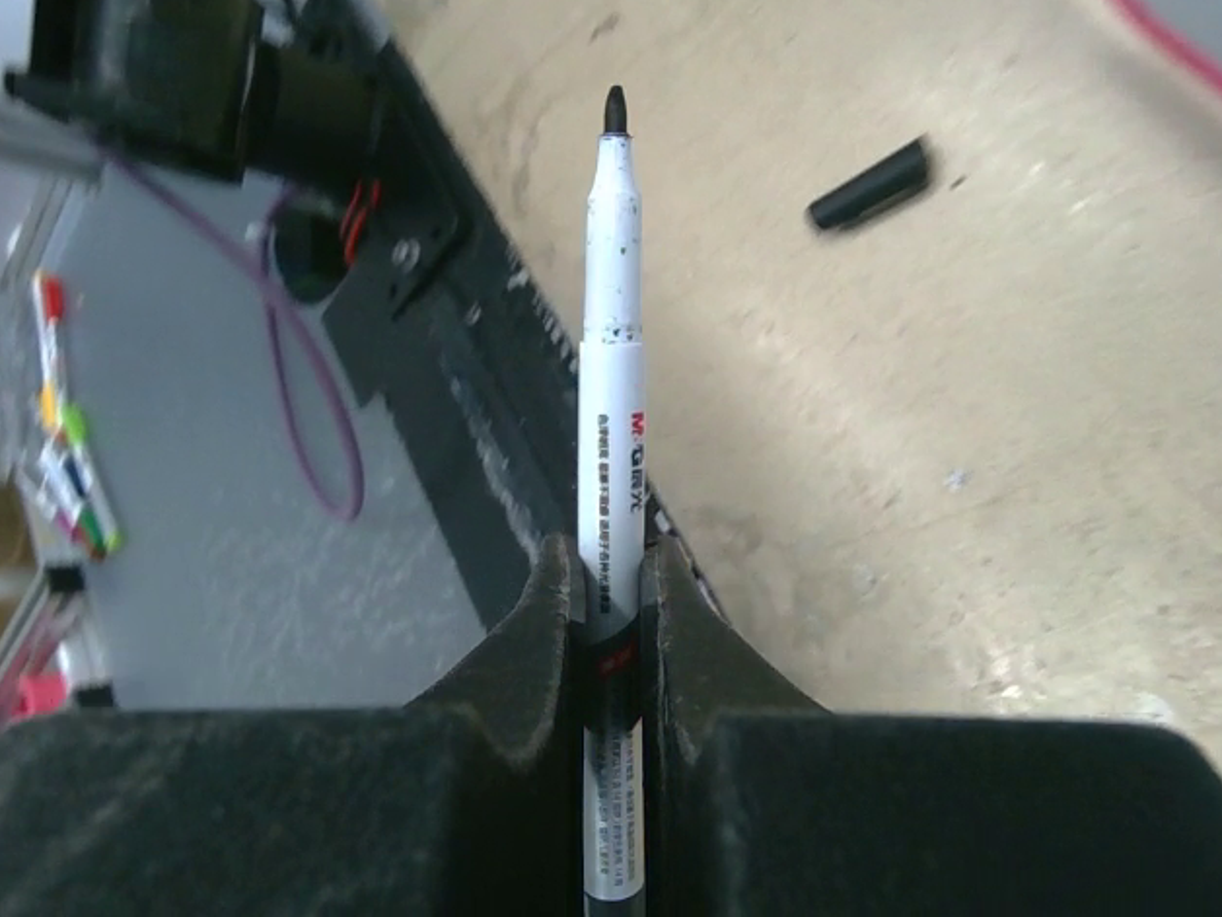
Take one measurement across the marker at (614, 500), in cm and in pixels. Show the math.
Physical size ≈ 1.0 cm
Endpoints: (578, 500), (645, 500)
Size in the image = 645 - 578 = 67 px
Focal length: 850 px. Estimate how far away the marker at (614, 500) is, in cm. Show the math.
Depth = focal length × physical size / size in the image = 850 × 1.0 / 67 = 12.7 cm
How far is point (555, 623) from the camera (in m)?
0.102
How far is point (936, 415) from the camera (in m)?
0.264
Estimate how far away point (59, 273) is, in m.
0.734
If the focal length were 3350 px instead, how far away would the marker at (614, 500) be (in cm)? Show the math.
Depth = focal length × physical size / size in the image = 3350 × 1.0 / 67 = 50.0 cm
